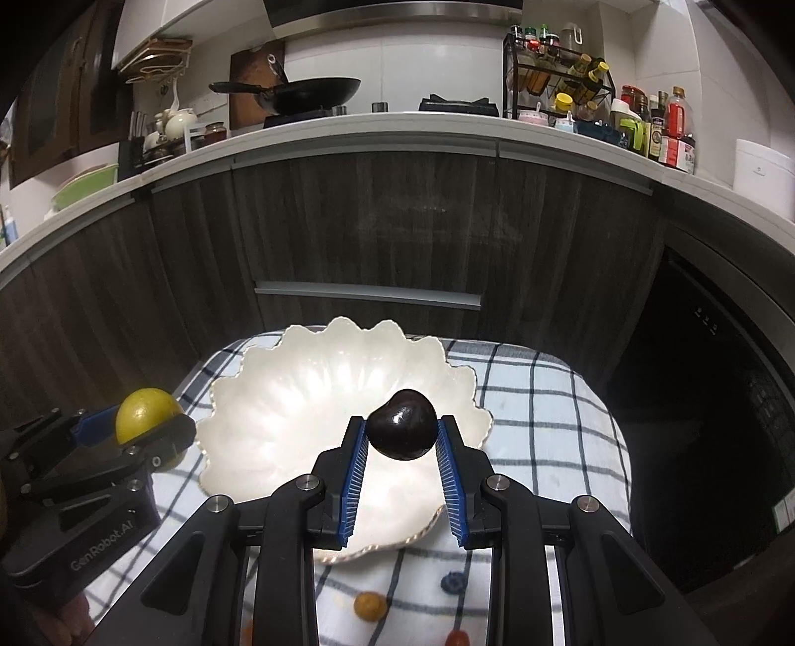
Which way should the gripper drift, left or right, to bump into the cloth @ (556, 438)?

right

If the photo were flipped vertically, which side would the cloth @ (556, 438) be on, left or right?

right

